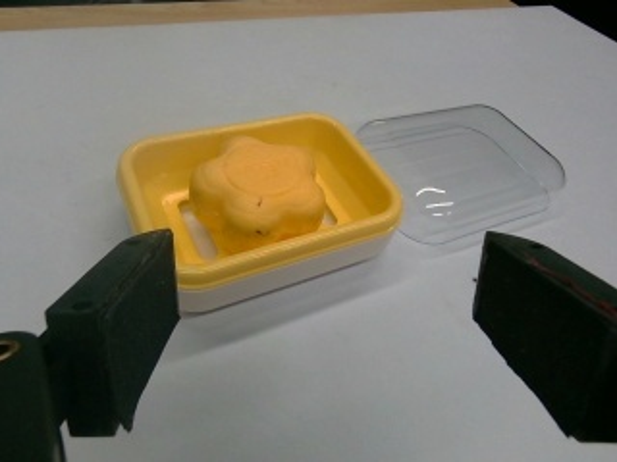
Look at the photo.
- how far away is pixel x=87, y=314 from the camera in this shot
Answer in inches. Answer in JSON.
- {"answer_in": 2.4}
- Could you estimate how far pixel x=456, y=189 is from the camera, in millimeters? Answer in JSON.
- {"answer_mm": 287}
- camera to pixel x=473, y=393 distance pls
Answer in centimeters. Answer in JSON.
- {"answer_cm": 19.4}
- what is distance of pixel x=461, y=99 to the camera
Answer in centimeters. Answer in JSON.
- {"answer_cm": 37.0}
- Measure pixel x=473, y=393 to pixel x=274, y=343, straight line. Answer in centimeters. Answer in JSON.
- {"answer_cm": 9.3}
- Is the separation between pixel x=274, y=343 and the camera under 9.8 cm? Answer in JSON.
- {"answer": false}
